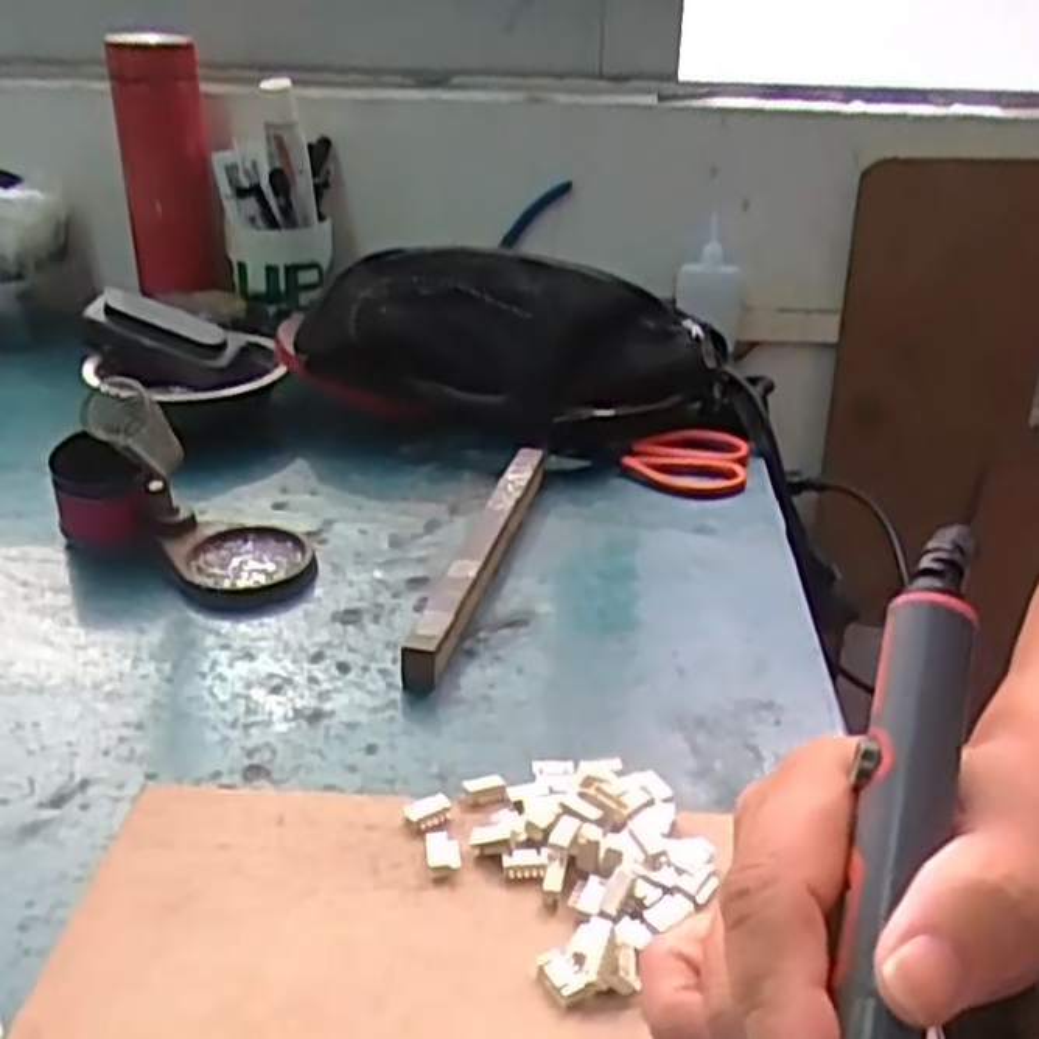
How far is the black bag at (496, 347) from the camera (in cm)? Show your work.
Opposite edges: (307, 309), (759, 408)
Physical size ~ 28.5 cm
Apparent size = sqrt((759 - 307)**2 + (408 - 309)**2) = 463 px
Focal length ~ 1090 px
Depth = focal length * physical size / apparent size = 1090 * 28.5 / 463 = 67.1 cm
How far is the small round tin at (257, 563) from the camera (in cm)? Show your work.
Opposite edges: (186, 562), (313, 555)
Physical size ~ 6.6 cm
Apparent size = sqrt((313 - 186)**2 + (562 - 555)**2) = 127 px
Depth = focal length * physical size / apparent size = 1090 * 6.6 / 127 = 56.6 cm
